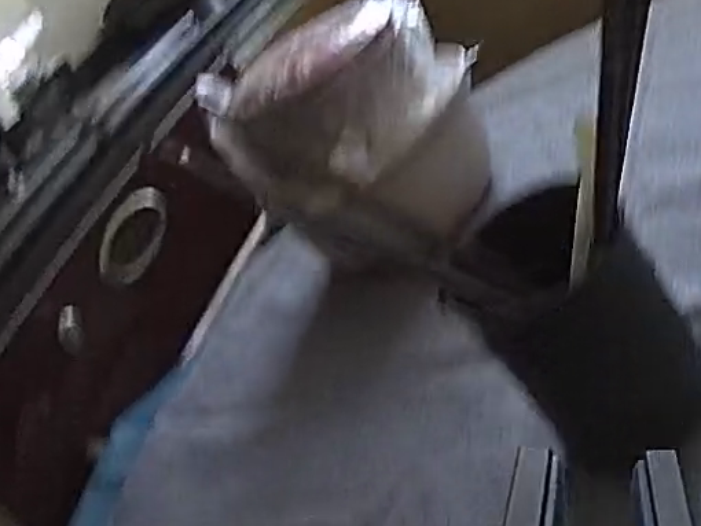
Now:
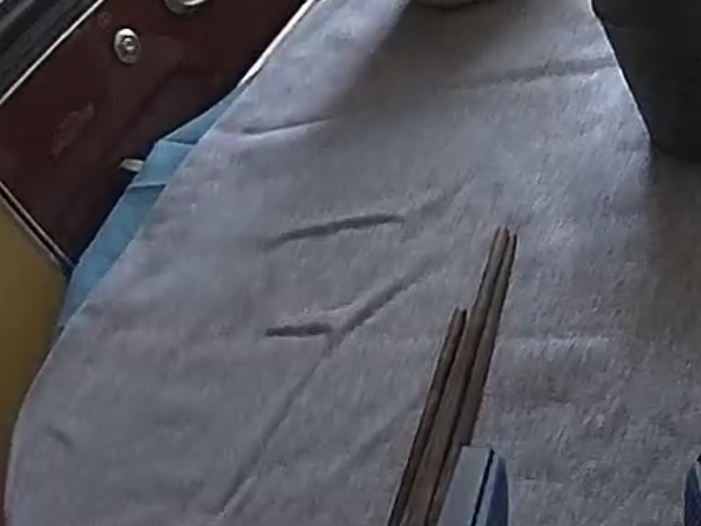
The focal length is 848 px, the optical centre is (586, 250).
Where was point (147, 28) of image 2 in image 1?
[92, 301]
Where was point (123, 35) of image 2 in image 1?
[67, 316]
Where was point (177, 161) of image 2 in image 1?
[135, 449]
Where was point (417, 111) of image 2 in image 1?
[349, 405]
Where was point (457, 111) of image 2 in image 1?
[385, 407]
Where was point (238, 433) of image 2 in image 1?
out of view
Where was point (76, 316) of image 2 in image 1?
out of view
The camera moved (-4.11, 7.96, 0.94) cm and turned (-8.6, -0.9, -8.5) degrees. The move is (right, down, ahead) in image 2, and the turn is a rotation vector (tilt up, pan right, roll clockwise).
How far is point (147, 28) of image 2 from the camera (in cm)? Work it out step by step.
In image 1: (92, 301)
Lens distortion: too large to triangulate
Depth by eye ≈ 63.3 cm
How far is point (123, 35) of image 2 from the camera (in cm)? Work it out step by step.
In image 1: (67, 316)
Lens distortion: too large to triangulate
Depth by eye ≈ 60.6 cm
